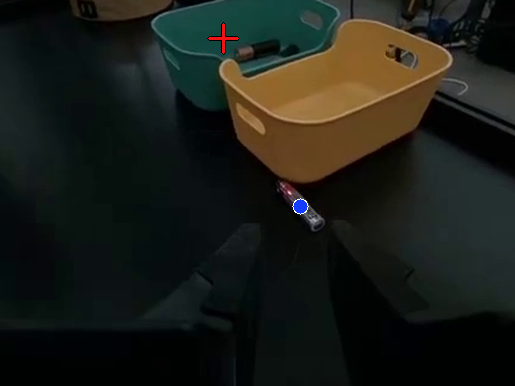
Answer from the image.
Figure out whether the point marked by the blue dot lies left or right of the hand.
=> Right
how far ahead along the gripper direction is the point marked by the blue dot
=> 124 millimetres
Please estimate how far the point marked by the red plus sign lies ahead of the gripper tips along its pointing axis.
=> 324 millimetres
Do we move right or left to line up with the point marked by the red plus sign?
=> Left
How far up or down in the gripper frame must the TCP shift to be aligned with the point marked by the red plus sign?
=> 43 millimetres up
